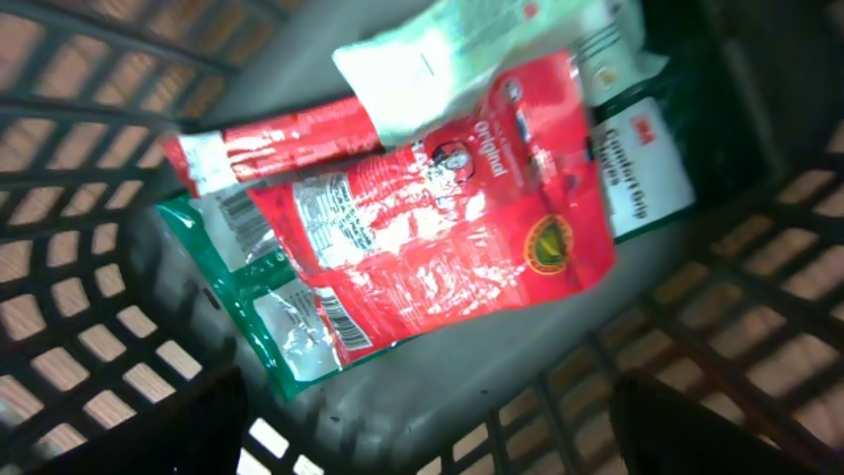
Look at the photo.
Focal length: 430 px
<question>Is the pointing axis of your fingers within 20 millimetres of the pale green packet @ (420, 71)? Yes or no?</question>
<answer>No.</answer>
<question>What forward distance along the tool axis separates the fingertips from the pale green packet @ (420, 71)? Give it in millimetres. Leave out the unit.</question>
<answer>136</answer>
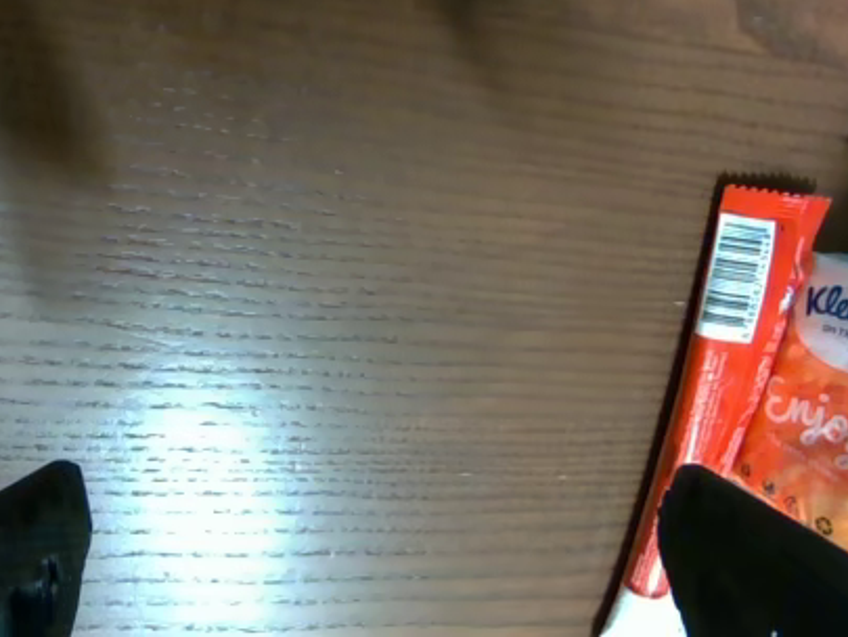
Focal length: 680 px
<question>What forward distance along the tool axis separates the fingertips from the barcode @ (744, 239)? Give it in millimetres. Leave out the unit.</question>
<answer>92</answer>
